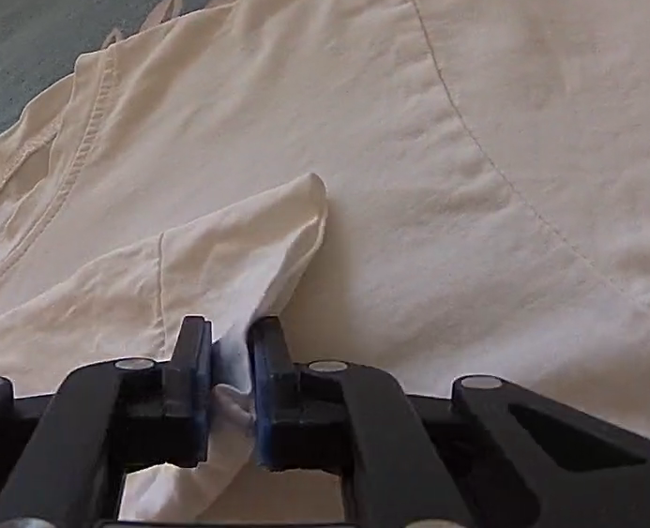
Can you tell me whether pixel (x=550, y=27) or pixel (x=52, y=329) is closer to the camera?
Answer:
pixel (x=550, y=27)
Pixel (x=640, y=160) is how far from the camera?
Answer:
15.6 cm
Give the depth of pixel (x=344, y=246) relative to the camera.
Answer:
18.4 cm
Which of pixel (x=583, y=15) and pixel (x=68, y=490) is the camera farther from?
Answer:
pixel (x=583, y=15)
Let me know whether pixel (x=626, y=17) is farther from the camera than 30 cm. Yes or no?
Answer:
no
